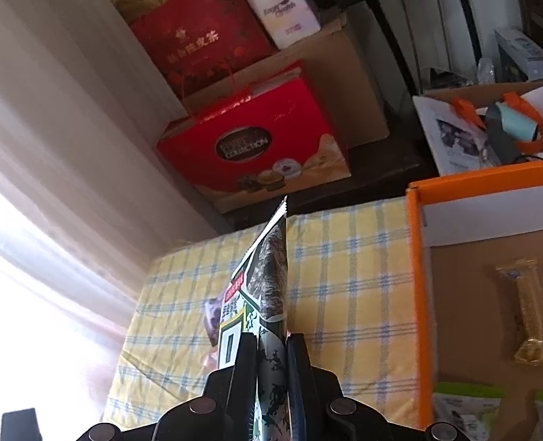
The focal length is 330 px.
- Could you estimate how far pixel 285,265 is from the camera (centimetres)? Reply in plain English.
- From the viewpoint of this photo, pixel 285,265 is 12.9 cm away.
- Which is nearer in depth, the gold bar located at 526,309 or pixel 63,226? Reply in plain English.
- Between the gold bar located at 526,309 and pixel 63,226, the lens is nearest to the gold bar located at 526,309.
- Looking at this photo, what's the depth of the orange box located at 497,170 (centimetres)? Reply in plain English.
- The orange box located at 497,170 has a depth from the camera of 19.4 cm.
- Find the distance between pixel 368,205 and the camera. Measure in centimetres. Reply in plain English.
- The camera is separated from pixel 368,205 by 33.3 cm.
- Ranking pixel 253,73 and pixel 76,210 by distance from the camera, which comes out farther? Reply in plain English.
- Between pixel 253,73 and pixel 76,210, the object deeper in the scene is pixel 253,73.
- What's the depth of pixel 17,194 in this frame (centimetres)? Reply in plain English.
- The camera is separated from pixel 17,194 by 32.3 cm.
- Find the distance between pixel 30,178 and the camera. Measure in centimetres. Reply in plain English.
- The camera is separated from pixel 30,178 by 33.8 cm.
